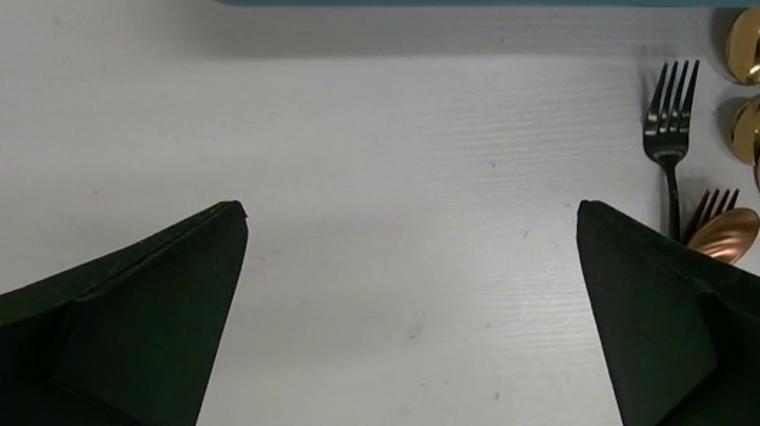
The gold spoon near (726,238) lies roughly 23.8 cm from the fingertips.
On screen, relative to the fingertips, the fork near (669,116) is higher.
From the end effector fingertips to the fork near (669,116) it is 22.3 cm.
